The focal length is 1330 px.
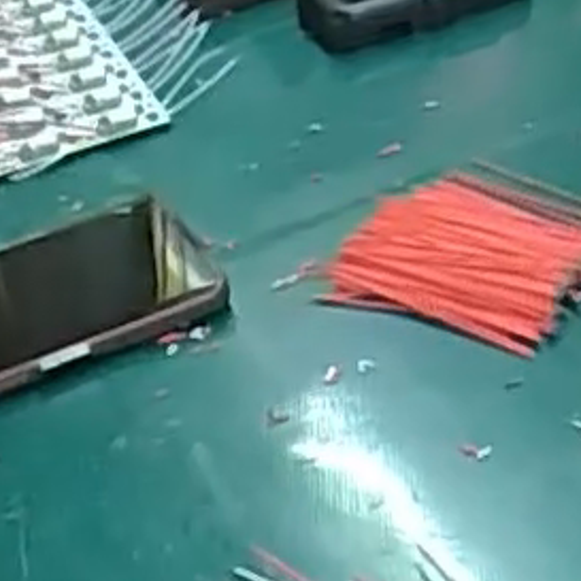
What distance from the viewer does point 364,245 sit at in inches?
19.36

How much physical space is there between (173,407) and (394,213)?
11.6cm

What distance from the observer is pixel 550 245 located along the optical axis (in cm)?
46.8

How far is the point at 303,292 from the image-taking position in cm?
48.8

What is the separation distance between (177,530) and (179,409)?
0.054 meters

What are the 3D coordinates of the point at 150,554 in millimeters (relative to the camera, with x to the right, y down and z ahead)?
(-42, 80, 402)

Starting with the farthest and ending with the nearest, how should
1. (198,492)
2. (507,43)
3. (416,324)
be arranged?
(507,43), (416,324), (198,492)

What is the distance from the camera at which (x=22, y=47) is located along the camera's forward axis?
65.3 centimetres

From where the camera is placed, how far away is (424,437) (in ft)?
1.379

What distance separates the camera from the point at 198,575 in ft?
1.278

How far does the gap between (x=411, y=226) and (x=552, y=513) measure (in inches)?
5.73

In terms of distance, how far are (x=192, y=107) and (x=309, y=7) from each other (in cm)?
8.3

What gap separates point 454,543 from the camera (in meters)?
0.380

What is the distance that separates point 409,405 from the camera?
43.4cm

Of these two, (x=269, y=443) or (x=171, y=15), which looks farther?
(x=171, y=15)

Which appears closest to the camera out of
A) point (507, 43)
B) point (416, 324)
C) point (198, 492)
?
point (198, 492)

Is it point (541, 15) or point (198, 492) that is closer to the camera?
point (198, 492)

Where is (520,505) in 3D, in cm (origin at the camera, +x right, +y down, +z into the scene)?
(6.8, 6.4, 38.9)

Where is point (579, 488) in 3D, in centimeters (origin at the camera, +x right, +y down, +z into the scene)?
(8.6, 5.9, 39.0)

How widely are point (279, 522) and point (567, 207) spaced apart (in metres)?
0.166

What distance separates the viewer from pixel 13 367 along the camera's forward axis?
46.1 centimetres

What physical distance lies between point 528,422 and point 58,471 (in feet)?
0.501
